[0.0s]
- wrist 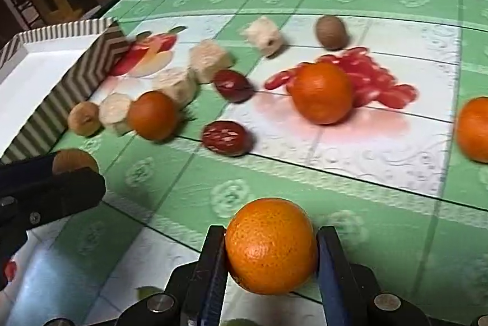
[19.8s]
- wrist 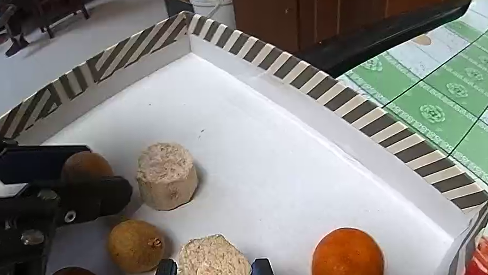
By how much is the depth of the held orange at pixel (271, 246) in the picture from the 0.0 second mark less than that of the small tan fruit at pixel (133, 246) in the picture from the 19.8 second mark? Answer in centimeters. 2.9cm
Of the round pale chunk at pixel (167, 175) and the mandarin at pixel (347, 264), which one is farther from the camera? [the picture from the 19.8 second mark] the round pale chunk
